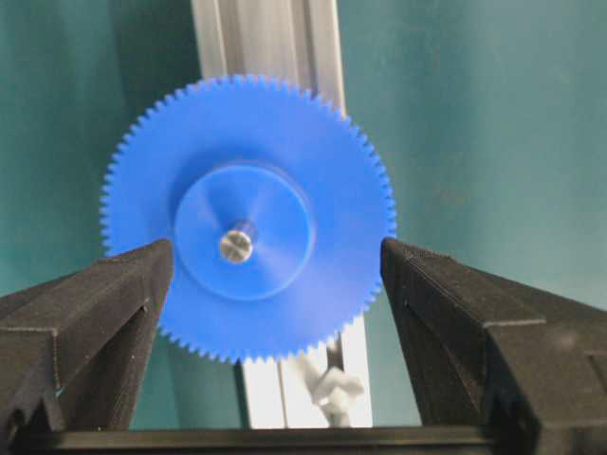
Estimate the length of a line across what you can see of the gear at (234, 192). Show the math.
Real span: about 12.1 cm
Endpoints: (167, 96), (334, 336)
Apparent span = sqrt((334 - 167)^2 + (336 - 96)^2) = 292 px
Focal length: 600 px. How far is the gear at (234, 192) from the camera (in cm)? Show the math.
Distance = focal length * real span / apparent span = 600 * 12.1 / 292 = 24.9 cm
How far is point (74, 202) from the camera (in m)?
0.31
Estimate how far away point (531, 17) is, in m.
0.27
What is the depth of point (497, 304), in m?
0.10
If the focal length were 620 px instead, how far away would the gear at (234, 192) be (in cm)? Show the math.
Distance = focal length * real span / apparent span = 620 * 12.1 / 292 = 25.7 cm
